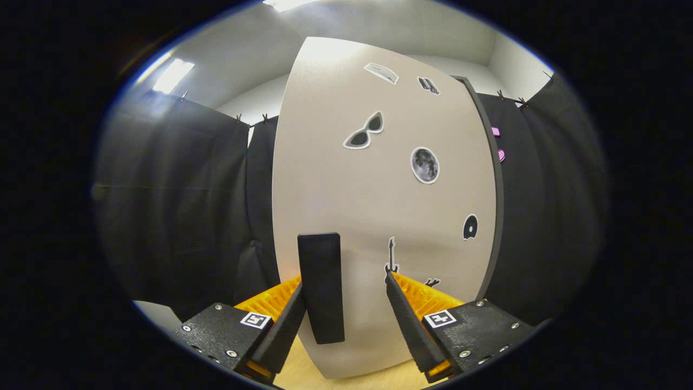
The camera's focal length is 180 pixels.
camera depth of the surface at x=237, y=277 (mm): 975
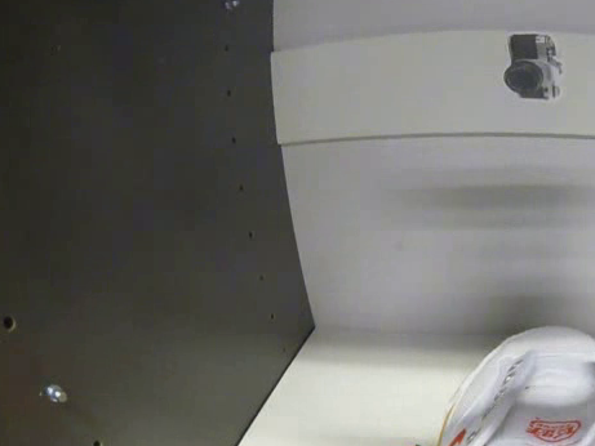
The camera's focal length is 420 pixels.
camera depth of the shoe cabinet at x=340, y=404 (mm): 236
